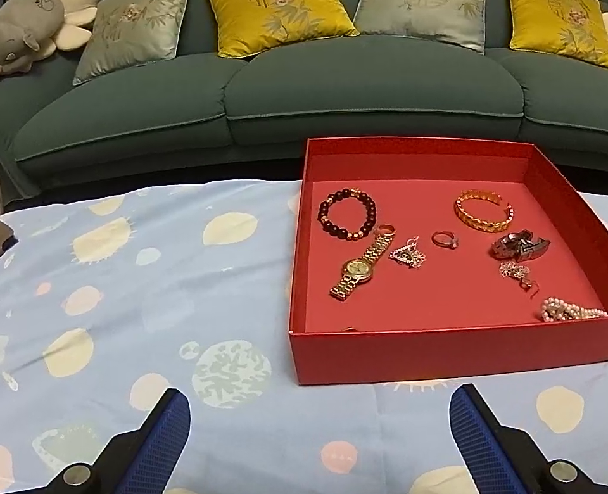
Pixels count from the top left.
does pixel (66, 271) sit closer to the lens than pixel (59, 394) does
Return a boolean.
Answer:
false
Does pixel (177, 25) sit beyond the 90 cm mark from the camera? Return a boolean.
Answer:
true
Pixel (593, 346) or pixel (273, 121), farther from camera? Reply in plain English.
Answer:
I'd go with pixel (273, 121).
Work out how far pixel (413, 313) is from the camera's viewpoint. (Unit: centimetres) Reply in plain English.
Answer:
Roughly 25.8 cm from the viewpoint.
Give the depth of pixel (548, 106) relative to the camera. (Unit: centimetres) Reply in plain English.
Answer:
Roughly 76.6 cm from the viewpoint.
